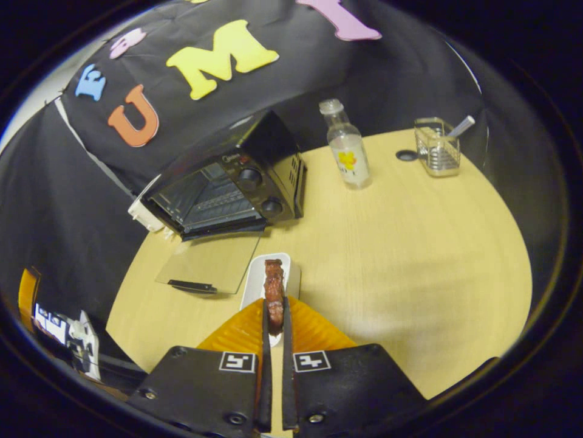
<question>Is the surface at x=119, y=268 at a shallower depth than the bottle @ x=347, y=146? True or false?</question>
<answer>false</answer>
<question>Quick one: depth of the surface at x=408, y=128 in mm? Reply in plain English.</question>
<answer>The surface at x=408, y=128 sits about 507 millimeters away.</answer>
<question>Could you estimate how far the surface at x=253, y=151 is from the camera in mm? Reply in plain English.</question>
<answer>269 millimeters from the camera.</answer>
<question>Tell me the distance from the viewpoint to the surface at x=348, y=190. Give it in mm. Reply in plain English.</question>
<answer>Somewhere near 393 millimeters.</answer>
